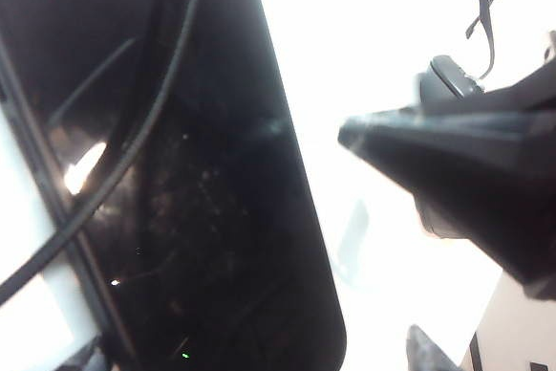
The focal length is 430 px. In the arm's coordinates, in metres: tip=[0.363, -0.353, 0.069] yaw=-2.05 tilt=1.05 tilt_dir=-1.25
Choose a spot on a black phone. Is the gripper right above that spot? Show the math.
Black phone: at (200, 262)
Going straight down, the gripper lands at: (170, 326)
Offset right in the image ≈ 0.007 m
Offset up in the image ≈ 0.016 m
Image right, in the arm's axes = (cos(yaw), sin(yaw)) = (cos(-2.05), sin(-2.05)) = (-0.461, -0.887)
Image up, in the arm's axes = (-sin(yaw), cos(yaw)) = (0.887, -0.461)
Move = offset right × image right + offset up × image up = 0.007 × (-0.461, -0.887) + 0.016 × (0.887, -0.461) = (0.011, -0.014) m
New position = tip + move = (0.363, -0.353) + (0.011, -0.014) = (0.374, -0.367) m
Length of the move = √(0.011² + (-0.014)²) = 0.018 m
Lined up (within 0.02 m)? 0.018 < 0.02, so yes
